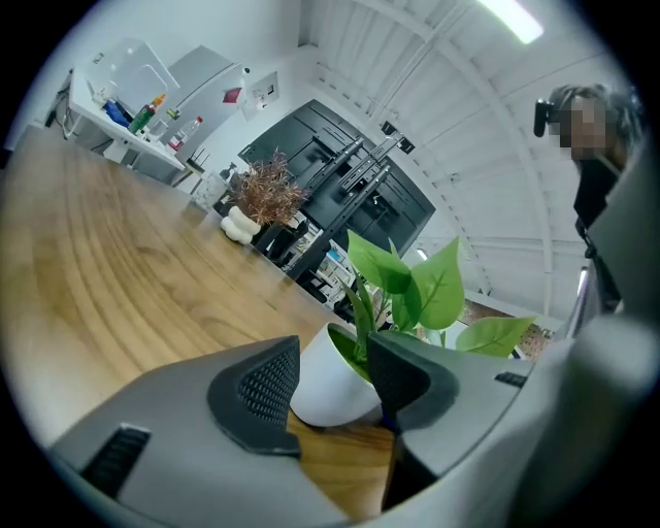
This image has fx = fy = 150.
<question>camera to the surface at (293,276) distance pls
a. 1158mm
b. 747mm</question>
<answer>b.</answer>
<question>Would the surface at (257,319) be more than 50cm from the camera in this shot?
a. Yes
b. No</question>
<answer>b.</answer>
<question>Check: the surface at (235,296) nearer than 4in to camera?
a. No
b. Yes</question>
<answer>a.</answer>
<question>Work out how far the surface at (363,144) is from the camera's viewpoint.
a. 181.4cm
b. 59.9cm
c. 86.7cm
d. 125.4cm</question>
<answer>c.</answer>
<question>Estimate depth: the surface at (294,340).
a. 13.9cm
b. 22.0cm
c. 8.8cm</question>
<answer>c.</answer>
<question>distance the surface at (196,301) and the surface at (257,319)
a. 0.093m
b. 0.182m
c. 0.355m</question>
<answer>a.</answer>
